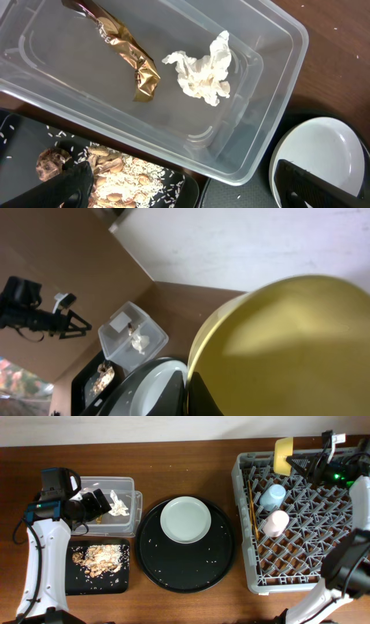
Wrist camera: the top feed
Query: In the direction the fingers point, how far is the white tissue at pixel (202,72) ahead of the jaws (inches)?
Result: The white tissue at pixel (202,72): 6.4 inches.
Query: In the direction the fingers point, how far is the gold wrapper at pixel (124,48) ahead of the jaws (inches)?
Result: The gold wrapper at pixel (124,48): 6.6 inches.
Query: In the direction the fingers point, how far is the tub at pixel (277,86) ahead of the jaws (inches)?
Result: The tub at pixel (277,86): 5.1 inches.
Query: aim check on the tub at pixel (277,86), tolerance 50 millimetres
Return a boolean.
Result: False
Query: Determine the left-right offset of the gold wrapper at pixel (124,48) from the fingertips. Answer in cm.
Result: Just about 7.5 centimetres left.
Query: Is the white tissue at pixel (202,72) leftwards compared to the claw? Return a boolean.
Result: False
